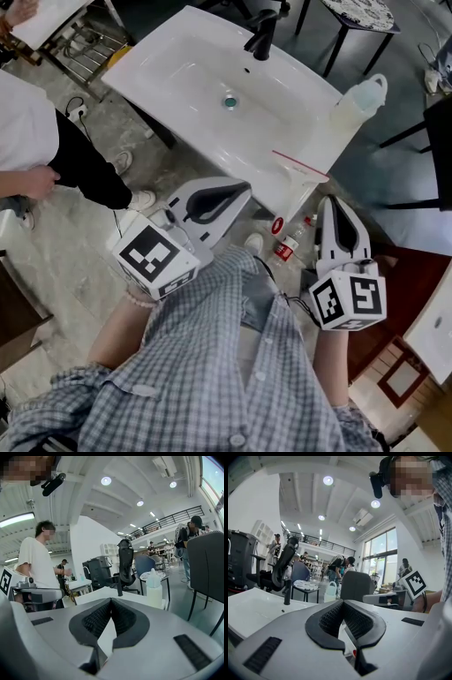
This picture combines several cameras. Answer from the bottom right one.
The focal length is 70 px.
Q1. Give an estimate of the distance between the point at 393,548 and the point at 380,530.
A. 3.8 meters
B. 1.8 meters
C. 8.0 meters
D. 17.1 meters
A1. B. 1.8 meters

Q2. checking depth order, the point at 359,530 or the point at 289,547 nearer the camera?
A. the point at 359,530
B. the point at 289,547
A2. B. the point at 289,547

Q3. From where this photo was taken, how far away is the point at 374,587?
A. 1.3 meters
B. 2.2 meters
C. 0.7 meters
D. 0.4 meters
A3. C. 0.7 meters

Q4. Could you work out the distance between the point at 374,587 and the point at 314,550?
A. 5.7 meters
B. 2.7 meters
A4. A. 5.7 meters

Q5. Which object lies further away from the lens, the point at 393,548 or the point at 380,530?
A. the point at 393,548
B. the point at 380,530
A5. B. the point at 380,530

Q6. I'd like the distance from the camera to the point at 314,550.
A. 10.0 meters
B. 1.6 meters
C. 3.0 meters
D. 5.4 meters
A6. D. 5.4 meters

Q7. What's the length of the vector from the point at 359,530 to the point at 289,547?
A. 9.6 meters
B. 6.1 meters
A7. B. 6.1 meters

